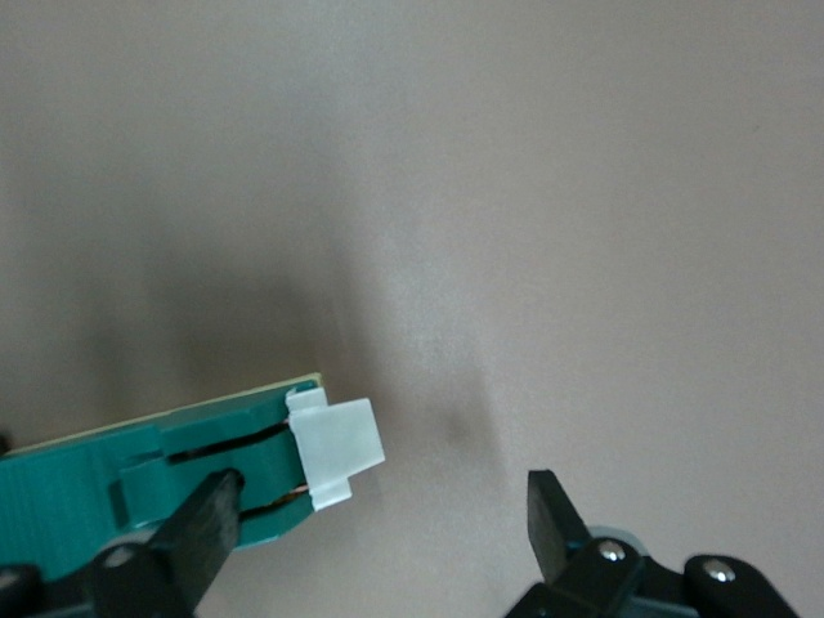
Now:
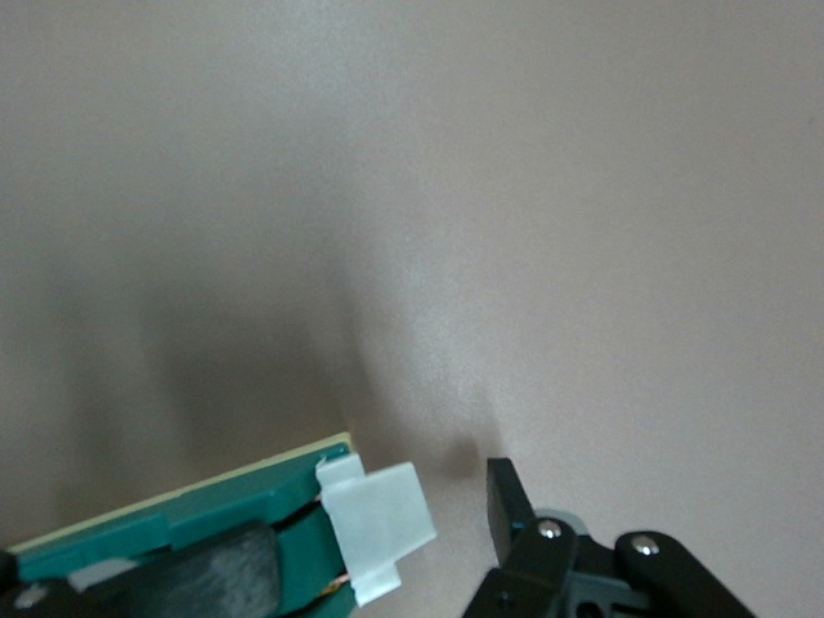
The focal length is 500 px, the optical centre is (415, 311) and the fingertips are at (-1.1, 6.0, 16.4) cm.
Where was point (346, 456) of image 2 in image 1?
[313, 389]
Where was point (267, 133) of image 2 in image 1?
[264, 103]
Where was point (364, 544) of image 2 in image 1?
[323, 461]
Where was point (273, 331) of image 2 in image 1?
[259, 281]
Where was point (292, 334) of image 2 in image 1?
[276, 285]
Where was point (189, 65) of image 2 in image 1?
[199, 36]
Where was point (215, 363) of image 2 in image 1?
[207, 307]
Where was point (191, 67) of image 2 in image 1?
[200, 38]
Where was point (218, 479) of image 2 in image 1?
[204, 403]
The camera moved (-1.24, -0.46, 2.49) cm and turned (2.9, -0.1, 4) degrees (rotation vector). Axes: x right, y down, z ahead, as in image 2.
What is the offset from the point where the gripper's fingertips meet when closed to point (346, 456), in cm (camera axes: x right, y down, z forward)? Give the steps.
Same point in image 1: (313, 389)
Lens distortion: small
Without the rotation = (313, 389) rotated by (-2.9, 0.1, -4) degrees = (320, 422)
Disparity in y = 422 - 456 = -34 px
Pixels from centre = 422 - 311 = 111 px
Depth = (focal length × move down - pixels from centre × move ahead) / disparity = (500 × (-0.46) - 111 × 2.49) / (-34) = (-230 - 276.39) / (-34) = -506.39 / (-34) = 14.9 cm
Right of the camera = (x - centre x) × depth / focal length = (346 - 415) × 14.9 / 500 = -2.1 cm
Down from the camera = (y - centre y) × depth / focal length = (456 - 311) × 14.9 / 500 = 4.3 cm
Offset = (right, down, depth) - fingertips = (-2.1, 4.3, 14.9) - (-1.1, 6.0, 16.4) = (-1.0, -1.7, -1.5) cm
Between the fingers? maybe
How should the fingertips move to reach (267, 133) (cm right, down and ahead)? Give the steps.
Same point in image 1: (264, 103)
Lens distortion: small
Without the rotation = (264, 103) rotated by (-2.9, 0.1, -4) degrees = (255, 143)
Disparity in x = 255 - 267 = -12 px
Pixels from centre = 255 - 415 = -160 px
Depth = (focal length × move right - pixels from centre × move ahead) / disparity = (500 × (-1.24) - (-160) × 2.49) / (-12) = (-620 - (-398.4)) / (-12) = -221.6 / (-12) = 18.5 cm
Right of the camera = (x - centre x) × depth / focal length = (267 - 415) × 18.5 / 500 = -5.5 cm
Down from the camera = (y - centre y) × depth / focal length = (133 - 311) × 18.5 / 500 = -6.6 cm
Offset = (right, down, depth) - fingertips = (-5.5, -6.6, 18.5) - (-1.1, 6.0, 16.4) = (-4.4, -12.6, 2.1) cm
Between the fingers? no
